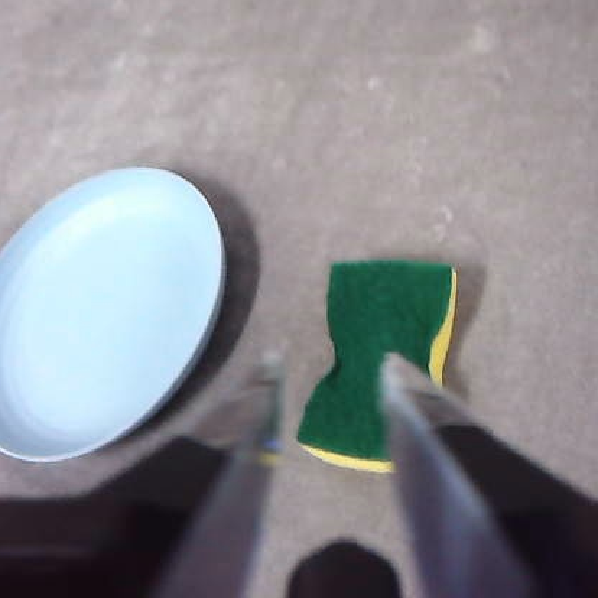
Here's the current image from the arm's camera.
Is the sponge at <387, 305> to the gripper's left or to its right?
Right.
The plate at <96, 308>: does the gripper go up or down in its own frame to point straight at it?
Down.
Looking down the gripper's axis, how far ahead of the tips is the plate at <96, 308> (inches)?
11.3in.
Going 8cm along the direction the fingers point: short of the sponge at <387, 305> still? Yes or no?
Yes.
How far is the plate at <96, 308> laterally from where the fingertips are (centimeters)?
Left by 16.2cm.
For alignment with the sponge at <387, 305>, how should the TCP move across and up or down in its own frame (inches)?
Right by 1.1in, down by 2.8in.
